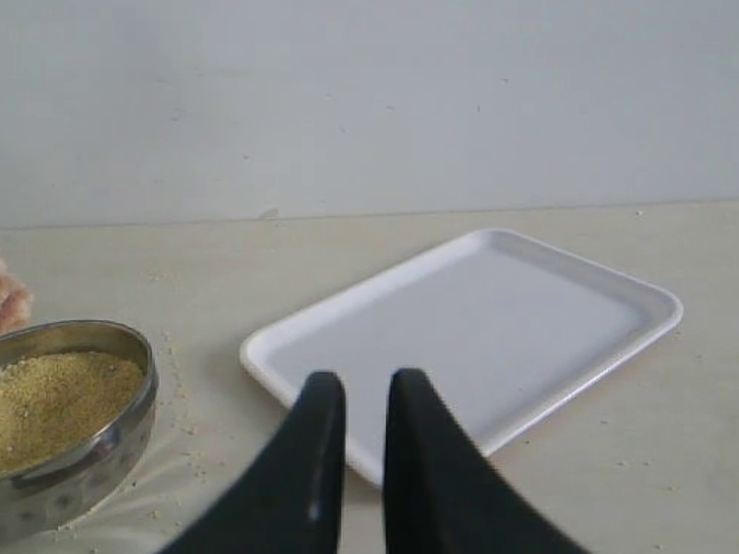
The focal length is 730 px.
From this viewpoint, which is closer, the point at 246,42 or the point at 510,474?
the point at 510,474

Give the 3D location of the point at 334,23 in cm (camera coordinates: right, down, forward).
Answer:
(-3.0, -21.7, 61.4)

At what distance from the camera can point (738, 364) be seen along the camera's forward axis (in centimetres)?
45.7

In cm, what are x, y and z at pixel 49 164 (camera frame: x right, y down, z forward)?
(-31.9, -11.3, 73.2)

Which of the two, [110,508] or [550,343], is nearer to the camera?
[110,508]

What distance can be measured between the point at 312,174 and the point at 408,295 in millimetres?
191

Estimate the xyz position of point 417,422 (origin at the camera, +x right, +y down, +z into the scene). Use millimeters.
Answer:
(6, 19, 99)

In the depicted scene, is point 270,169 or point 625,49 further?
point 270,169

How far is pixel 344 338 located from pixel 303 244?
0.17m

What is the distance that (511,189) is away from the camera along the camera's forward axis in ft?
2.21

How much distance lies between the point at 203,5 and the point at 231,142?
0.13 m

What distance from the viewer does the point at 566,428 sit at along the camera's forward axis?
1.396 feet

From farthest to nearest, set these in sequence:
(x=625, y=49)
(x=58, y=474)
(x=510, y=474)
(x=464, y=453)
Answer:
(x=625, y=49), (x=510, y=474), (x=58, y=474), (x=464, y=453)

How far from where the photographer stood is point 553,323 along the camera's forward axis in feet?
1.68

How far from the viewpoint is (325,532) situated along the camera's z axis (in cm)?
7.8

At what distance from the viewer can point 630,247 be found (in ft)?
1.95

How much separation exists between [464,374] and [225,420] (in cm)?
15.2

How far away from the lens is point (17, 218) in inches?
30.42

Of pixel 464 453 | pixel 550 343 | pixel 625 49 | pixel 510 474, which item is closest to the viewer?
pixel 464 453

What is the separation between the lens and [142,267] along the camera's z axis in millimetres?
663

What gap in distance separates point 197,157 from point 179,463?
0.35 m

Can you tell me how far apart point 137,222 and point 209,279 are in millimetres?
169

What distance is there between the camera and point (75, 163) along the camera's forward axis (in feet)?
2.38
